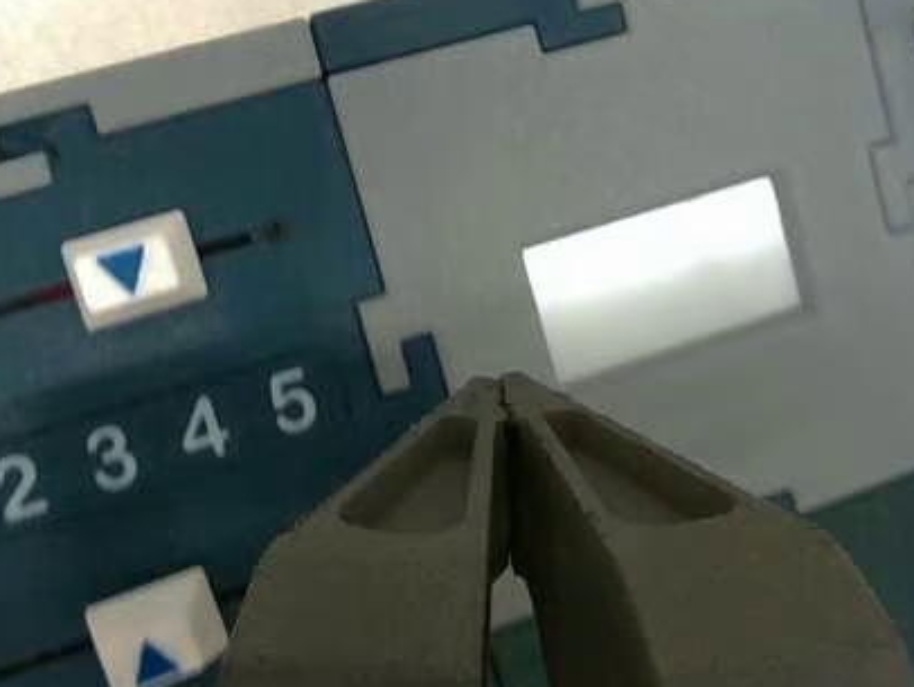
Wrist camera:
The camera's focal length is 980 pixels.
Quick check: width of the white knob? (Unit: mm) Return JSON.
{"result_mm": 19}

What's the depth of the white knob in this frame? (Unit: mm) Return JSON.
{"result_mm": 145}

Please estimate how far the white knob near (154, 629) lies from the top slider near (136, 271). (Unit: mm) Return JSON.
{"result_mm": 54}

